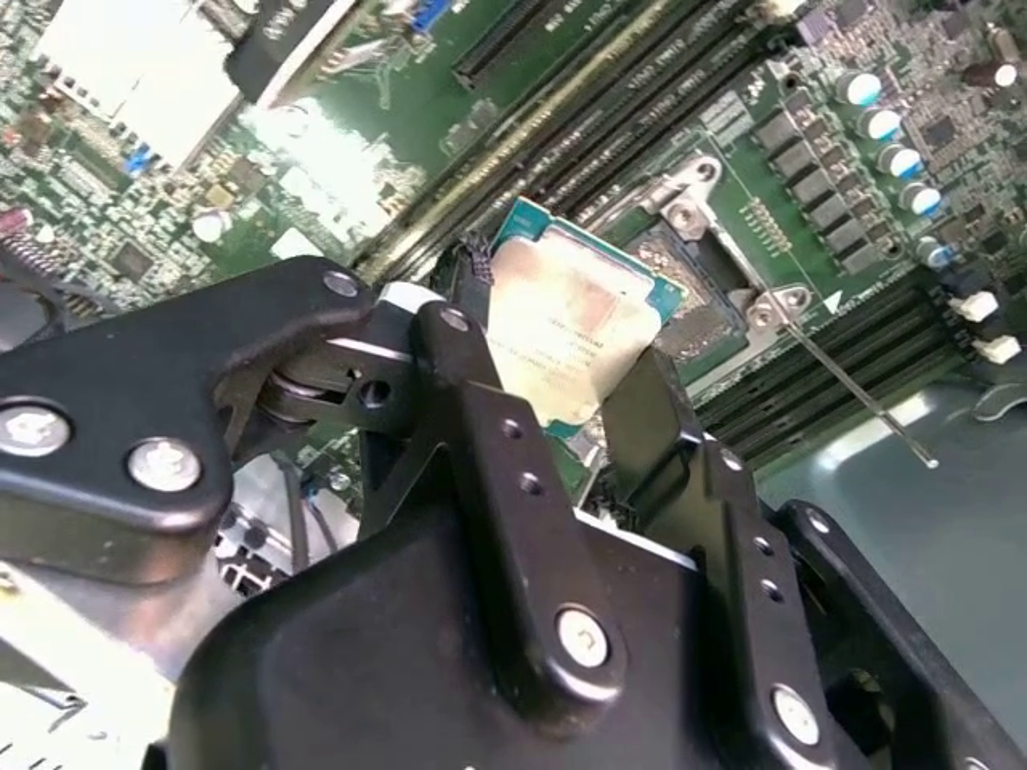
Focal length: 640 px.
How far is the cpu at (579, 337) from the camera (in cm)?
16.0
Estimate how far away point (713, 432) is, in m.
0.239
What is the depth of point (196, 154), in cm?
19.2
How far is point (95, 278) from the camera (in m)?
0.217
